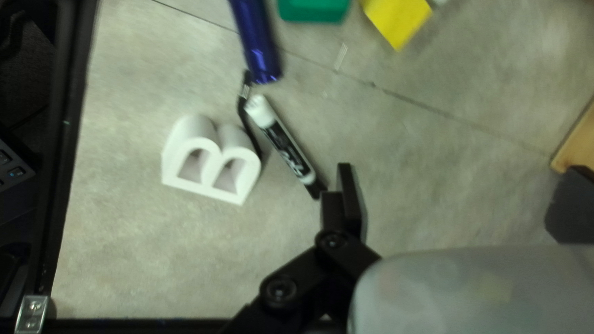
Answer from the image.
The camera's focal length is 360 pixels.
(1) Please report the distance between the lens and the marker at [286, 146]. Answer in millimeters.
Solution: approximately 299 mm
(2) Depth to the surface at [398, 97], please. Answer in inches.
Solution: approximately 13.0 in
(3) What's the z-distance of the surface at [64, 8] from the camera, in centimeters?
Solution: approximately 22.1 cm
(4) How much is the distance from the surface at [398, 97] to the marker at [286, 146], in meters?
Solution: approximately 0.118 m
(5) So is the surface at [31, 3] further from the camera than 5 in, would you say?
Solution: yes
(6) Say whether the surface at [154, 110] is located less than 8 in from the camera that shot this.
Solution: no
